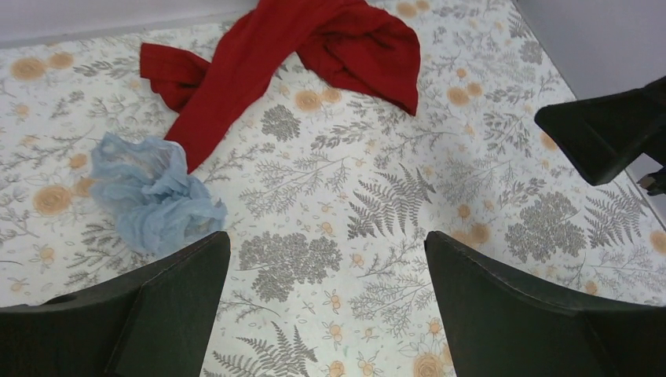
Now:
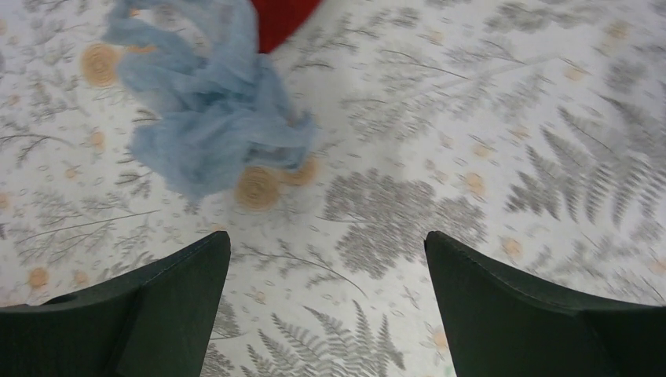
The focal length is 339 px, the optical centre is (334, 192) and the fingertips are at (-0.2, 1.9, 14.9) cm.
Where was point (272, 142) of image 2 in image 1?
[204, 214]
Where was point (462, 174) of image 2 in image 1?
[319, 224]
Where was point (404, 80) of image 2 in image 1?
[274, 179]
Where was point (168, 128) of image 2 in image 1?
[138, 213]
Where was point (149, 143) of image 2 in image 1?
[126, 224]
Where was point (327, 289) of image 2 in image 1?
[251, 319]
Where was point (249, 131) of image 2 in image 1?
[191, 208]
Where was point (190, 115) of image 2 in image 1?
[151, 206]
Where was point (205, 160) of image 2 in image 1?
[165, 227]
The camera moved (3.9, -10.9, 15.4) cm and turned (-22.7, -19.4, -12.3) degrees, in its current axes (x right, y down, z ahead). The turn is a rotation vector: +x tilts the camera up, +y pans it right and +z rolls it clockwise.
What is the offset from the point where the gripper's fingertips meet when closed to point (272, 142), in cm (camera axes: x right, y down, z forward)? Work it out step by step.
In image 1: (204, 214)
Lens distortion: small
With the camera's turn undone = (204, 214) rotated by (22.7, 19.4, 12.3) degrees = (334, 62)
Shift in y = 62 - 142 = -80 px
Pixels from centre = 62 - 192 = -130 px
Depth = (focal length * move down - pixels from centre * move ahead) / shift = (339 * (-10.9) - (-130) * 15.4) / (-80) = (-3695.1 - (-2002)) / (-80) = -1693.1 / (-80) = 21.2 cm
Right of the camera = (x - centre x) * depth / focal length = (272 - 334) * 21.2 / 339 = -3.9 cm
Down from the camera = (y - centre y) * depth / focal length = (142 - 192) * 21.2 / 339 = -3.1 cm
Offset = (right, down, depth) - fingertips = (-3.9, -3.1, 21.2) - (-0.2, 1.9, 14.9) = (-3.7, -5.0, 6.3) cm
If I closed now, would that point be between the fingertips? no
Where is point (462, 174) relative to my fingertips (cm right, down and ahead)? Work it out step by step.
In image 1: (319, 224)
Lens distortion: small
With the camera's turn undone = (319, 224) rotated by (22.7, 19.4, 12.3) degrees = (448, 94)
Shift in y = 94 - 174 = -80 px
Pixels from centre = 94 - 192 = -98 px
Depth = (focal length * move down - pixels from centre * move ahead) / shift = (339 * (-10.9) - (-98) * 15.4) / (-80) = (-3695.1 - (-1509.2)) / (-80) = -2185.9 / (-80) = 27.3 cm
Right of the camera = (x - centre x) * depth / focal length = (462 - 334) * 27.3 / 339 = 10.3 cm
Down from the camera = (y - centre y) * depth / focal length = (174 - 192) * 27.3 / 339 = -1.4 cm
Offset = (right, down, depth) - fingertips = (10.3, -1.4, 27.3) - (-0.2, 1.9, 14.9) = (10.5, -3.3, 12.4) cm
If I closed now, would that point be between the fingertips? no
